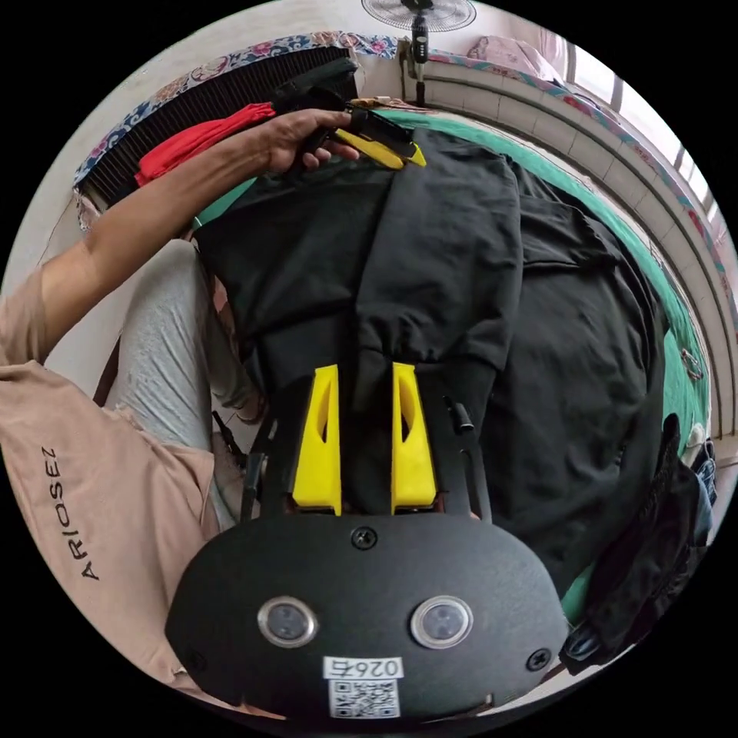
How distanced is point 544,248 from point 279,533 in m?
0.332

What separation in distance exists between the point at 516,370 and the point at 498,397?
0.029 metres

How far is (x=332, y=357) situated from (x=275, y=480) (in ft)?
0.396

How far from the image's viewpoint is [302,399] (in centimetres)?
9.5

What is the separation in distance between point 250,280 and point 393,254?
5.82 inches

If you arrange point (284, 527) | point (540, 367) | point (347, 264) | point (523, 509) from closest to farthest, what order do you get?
point (284, 527), point (523, 509), point (540, 367), point (347, 264)

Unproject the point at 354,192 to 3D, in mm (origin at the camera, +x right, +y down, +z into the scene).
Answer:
(-21, -232, 222)

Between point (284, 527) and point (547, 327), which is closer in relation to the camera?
point (284, 527)

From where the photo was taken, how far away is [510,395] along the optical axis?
152 mm

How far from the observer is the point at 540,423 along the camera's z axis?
140 millimetres

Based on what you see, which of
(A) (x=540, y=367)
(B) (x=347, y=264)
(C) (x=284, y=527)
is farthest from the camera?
(B) (x=347, y=264)

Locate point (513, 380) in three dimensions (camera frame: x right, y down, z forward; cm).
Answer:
(11.8, 0.6, 15.5)

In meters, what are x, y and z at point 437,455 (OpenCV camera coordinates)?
(0.024, 0.029, 0.071)

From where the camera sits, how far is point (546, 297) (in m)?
0.174

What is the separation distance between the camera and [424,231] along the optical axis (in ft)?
0.624

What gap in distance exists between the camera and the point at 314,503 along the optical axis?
0.059m

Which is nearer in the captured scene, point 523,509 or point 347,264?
point 523,509

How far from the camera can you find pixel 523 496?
0.126m

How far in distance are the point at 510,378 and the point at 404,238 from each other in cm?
16.2

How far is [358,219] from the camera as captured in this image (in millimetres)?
206

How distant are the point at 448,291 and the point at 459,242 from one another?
64 millimetres

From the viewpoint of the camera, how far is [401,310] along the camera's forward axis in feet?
0.562
